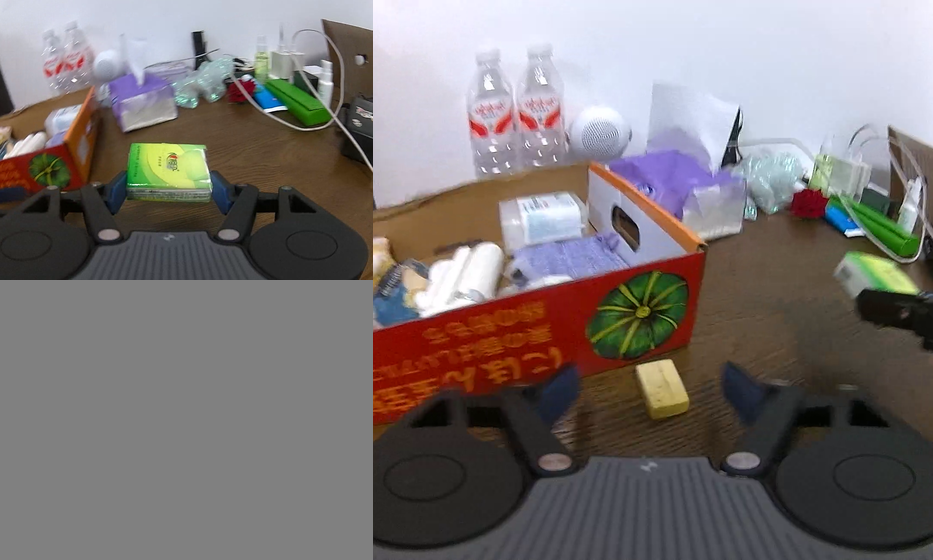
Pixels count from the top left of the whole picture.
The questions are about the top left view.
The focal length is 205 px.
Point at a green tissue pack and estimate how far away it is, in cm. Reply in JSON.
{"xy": [168, 170], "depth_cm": 13.3}
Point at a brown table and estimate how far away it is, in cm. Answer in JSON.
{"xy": [251, 148], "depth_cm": 25.4}
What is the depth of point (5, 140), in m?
0.320
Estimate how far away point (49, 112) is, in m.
0.387
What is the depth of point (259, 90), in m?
0.369
